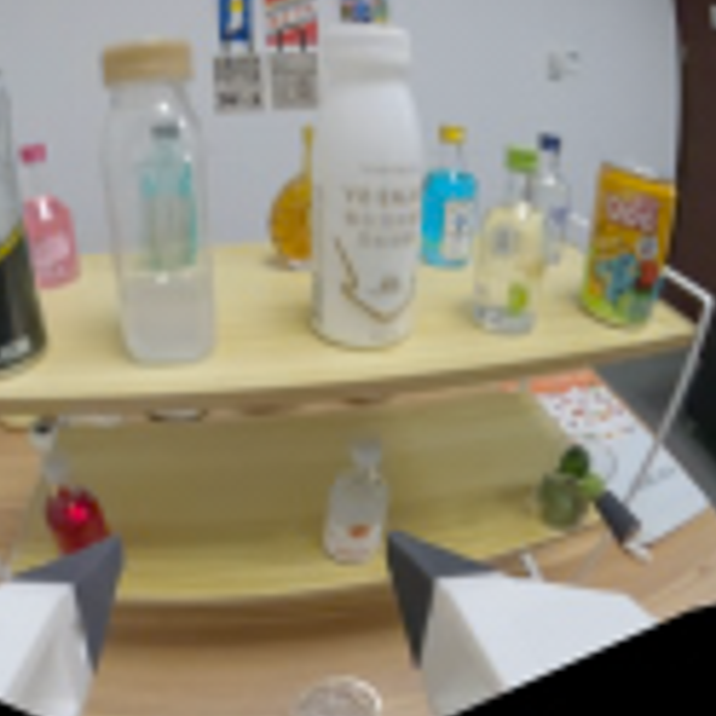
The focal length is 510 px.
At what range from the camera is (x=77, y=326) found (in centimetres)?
25.0

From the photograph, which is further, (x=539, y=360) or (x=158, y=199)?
(x=539, y=360)

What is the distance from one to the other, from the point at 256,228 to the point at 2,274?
193.1 centimetres

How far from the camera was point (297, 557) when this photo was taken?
0.334m

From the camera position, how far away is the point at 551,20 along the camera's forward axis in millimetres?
1868

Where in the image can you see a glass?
(337, 713)

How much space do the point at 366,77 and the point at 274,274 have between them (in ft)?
0.540

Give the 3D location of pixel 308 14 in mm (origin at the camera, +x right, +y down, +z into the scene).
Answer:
(-124, -1326, 1632)

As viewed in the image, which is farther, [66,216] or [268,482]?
[268,482]

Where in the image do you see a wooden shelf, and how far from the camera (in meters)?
[245,366], 0.228 meters

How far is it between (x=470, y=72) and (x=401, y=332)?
211.3cm

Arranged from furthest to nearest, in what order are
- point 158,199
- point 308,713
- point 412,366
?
point 308,713 > point 412,366 > point 158,199

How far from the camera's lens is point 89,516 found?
0.886 ft

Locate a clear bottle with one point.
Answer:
[153,210]

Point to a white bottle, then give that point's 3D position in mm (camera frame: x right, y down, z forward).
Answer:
[366, 187], at (6, -72, 207)

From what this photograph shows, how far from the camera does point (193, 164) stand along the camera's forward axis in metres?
0.187

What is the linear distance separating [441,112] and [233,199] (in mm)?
974

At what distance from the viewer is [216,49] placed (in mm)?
1610

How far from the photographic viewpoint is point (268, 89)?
1745 mm

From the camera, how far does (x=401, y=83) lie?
19.6 centimetres

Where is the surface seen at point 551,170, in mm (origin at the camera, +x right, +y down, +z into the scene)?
(154, -135, 345)
